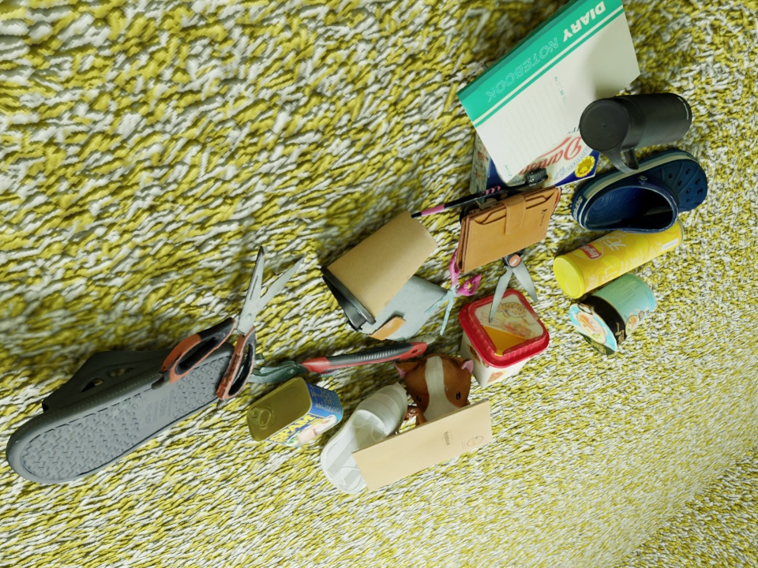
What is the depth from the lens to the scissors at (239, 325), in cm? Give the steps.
Edges: (153, 387), (302, 257)
Real size across the view ≈ 22.4 cm
Apparent size = √((302 - 153)² + (387 - 257)²) = 198 px
Focal length ≈ 720 px
Distance from the camera = focal length · real size / apparent size = 720 · 22.4 / 198 = 81.5 cm
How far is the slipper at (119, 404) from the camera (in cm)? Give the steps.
Edges: (14, 471), (230, 343)
Real size across the view ≈ 27.7 cm
Apparent size = √((230 - 14)² + (471 - 343)²) = 251 px
Distance from the camera = focal length · real size / apparent size = 720 · 27.7 / 251 = 79.5 cm
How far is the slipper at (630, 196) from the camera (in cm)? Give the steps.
Edges: (577, 223), (705, 174)
Real size across the view ≈ 20.5 cm
Apparent size = √((705 - 577)² + (223 - 174)²) = 137 px
Distance from the camera = focal length · real size / apparent size = 720 · 20.5 / 137 = 107.7 cm
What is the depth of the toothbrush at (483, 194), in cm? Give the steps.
Edges: (413, 218), (546, 170)
Real size across the view ≈ 17.0 cm
Apparent size = √((546 - 413)² + (218 - 170)²) = 141 px
Distance from the camera = focal length · real size / apparent size = 720 · 17.0 / 141 = 86.8 cm
